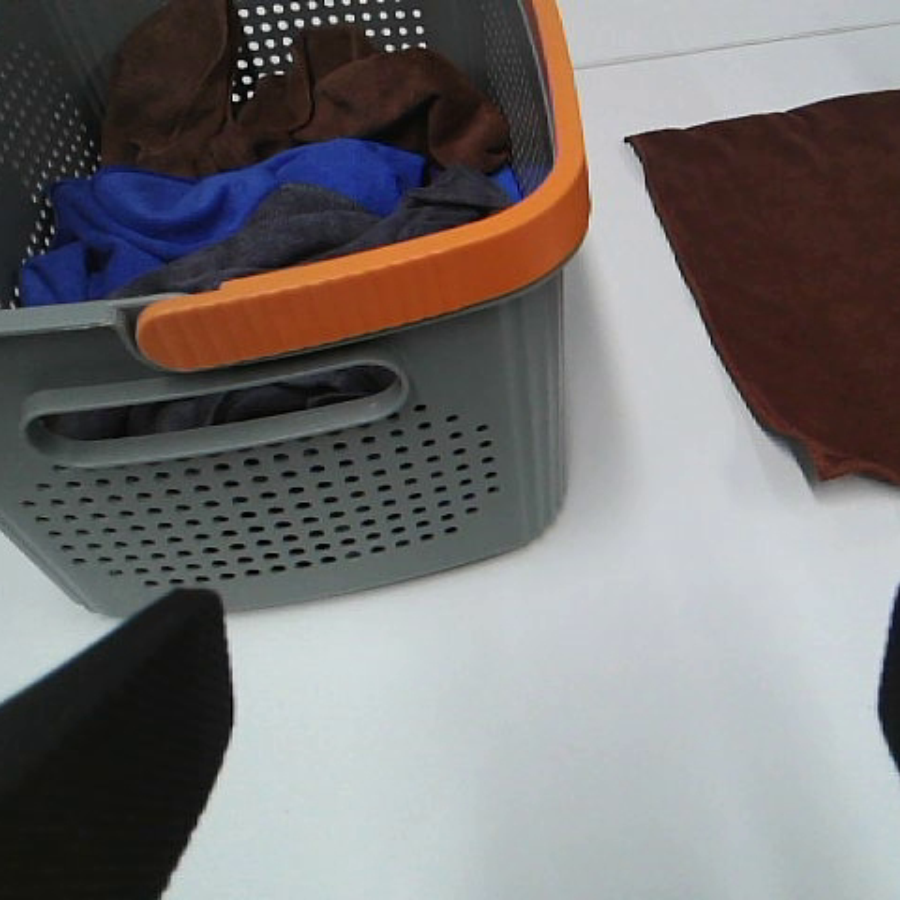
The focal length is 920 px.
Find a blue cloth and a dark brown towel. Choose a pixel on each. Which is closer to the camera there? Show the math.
Blue cloth: at (128, 220), depth ≈ 45.7 cm
Dark brown towel: at (173, 122), depth ≈ 53.3 cm
Depths: 45.7 < 53.3
Answer: blue cloth
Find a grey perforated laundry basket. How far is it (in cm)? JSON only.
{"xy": [422, 477], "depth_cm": 35.5}
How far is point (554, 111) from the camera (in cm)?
31.9
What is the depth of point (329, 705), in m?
0.380
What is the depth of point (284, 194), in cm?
46.2
